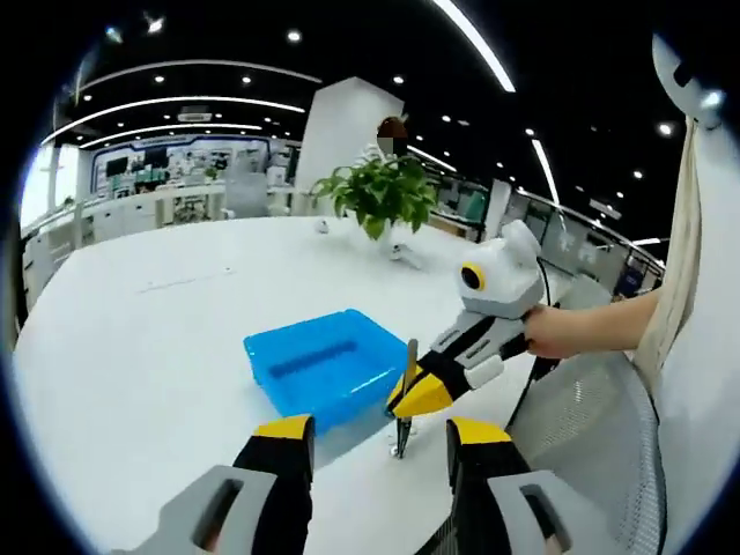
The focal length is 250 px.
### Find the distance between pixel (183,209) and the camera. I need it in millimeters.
3065

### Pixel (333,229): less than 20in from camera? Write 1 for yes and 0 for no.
0

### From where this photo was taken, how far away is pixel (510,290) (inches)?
7

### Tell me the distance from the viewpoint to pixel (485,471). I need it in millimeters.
60

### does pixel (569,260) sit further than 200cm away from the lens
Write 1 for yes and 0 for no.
1

